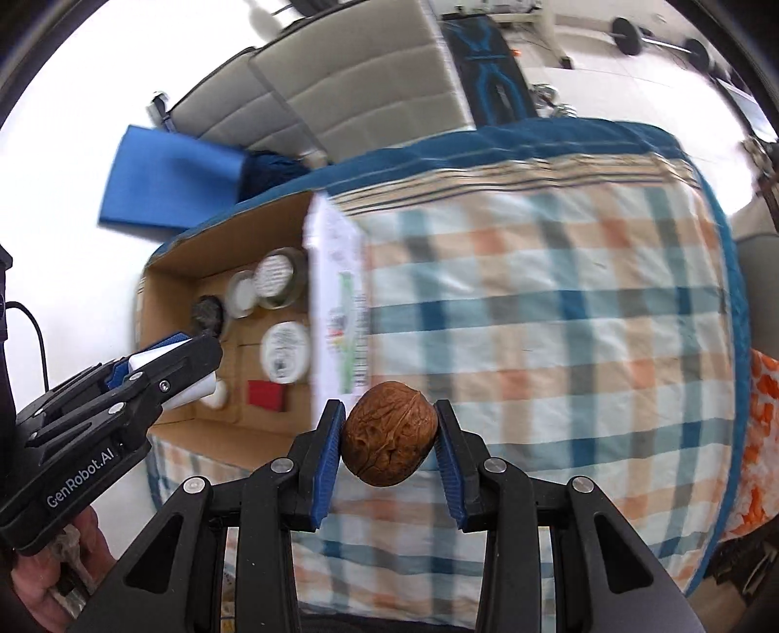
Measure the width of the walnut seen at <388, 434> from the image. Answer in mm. Around 32 millimeters.
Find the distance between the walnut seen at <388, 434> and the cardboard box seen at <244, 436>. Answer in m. Around 0.320 meters.
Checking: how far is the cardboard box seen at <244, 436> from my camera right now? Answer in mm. Around 342 millimeters.
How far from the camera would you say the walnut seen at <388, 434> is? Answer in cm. Around 10.1 centimeters.
